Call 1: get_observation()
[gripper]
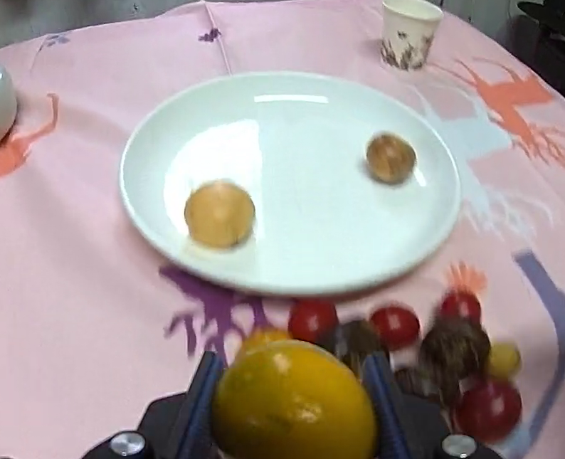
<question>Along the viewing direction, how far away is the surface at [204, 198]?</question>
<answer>281 millimetres</answer>
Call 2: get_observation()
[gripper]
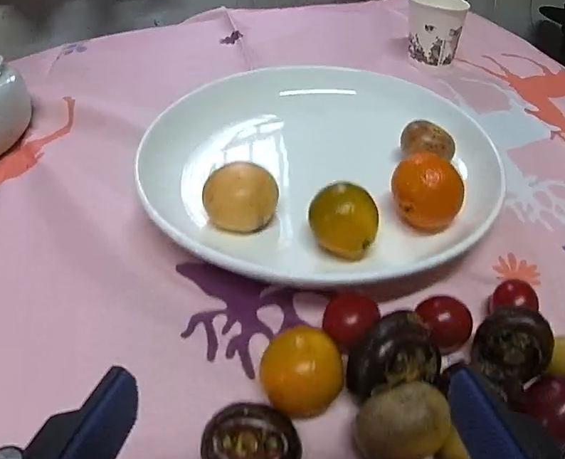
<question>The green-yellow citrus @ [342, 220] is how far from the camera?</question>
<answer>233 millimetres</answer>
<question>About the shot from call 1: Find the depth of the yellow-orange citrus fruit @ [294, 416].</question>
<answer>88 millimetres</answer>
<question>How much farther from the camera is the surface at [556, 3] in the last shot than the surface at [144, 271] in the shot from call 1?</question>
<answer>840 millimetres</answer>
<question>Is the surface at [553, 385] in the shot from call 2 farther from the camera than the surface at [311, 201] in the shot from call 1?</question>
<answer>no</answer>
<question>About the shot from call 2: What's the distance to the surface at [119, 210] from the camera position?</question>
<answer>291 millimetres</answer>
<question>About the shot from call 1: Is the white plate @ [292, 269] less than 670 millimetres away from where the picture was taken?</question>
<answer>yes</answer>
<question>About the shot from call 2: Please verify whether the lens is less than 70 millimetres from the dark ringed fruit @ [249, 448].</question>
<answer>no</answer>
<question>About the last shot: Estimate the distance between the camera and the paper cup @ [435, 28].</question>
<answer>419 millimetres</answer>
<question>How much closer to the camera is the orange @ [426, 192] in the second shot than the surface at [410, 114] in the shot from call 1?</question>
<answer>129 millimetres</answer>
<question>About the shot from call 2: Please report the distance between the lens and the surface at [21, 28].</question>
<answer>835 millimetres</answer>
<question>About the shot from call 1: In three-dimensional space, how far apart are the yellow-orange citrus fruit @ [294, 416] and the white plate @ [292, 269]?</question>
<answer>194 millimetres</answer>
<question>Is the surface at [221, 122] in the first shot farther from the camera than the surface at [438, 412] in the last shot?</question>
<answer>yes</answer>
